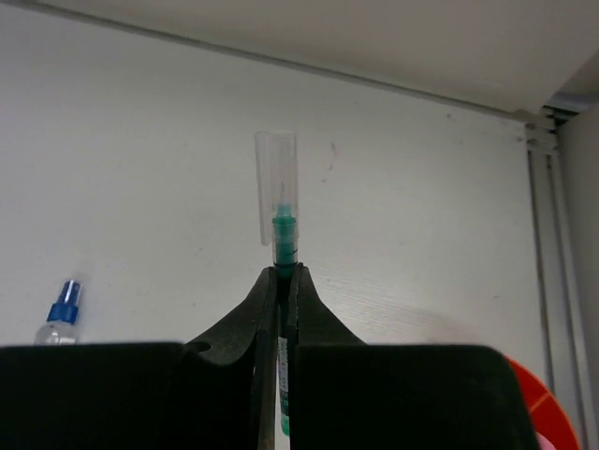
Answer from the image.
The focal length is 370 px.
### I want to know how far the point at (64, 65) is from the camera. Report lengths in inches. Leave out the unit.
18.9

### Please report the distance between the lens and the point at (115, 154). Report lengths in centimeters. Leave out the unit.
43.2

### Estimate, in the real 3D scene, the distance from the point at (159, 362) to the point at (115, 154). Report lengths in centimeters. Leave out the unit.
45.9

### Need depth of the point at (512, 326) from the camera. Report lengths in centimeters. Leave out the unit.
39.3

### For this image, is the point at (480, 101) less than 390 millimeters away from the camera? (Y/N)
N.

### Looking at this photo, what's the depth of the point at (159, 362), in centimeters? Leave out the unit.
3.3

